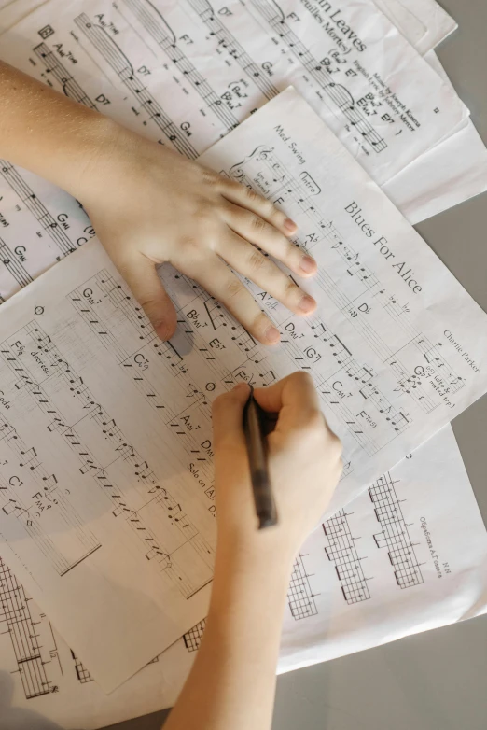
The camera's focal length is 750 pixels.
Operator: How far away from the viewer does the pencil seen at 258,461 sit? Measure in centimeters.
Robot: 41.5 centimeters
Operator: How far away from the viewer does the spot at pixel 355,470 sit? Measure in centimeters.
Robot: 47.8 centimeters
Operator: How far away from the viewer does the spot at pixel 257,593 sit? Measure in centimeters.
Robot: 42.0 centimeters
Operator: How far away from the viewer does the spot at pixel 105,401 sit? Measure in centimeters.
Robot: 47.4 centimeters
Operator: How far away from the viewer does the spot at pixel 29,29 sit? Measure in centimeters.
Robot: 49.8 centimeters
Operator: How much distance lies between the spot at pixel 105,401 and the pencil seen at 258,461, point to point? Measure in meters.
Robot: 0.116 meters
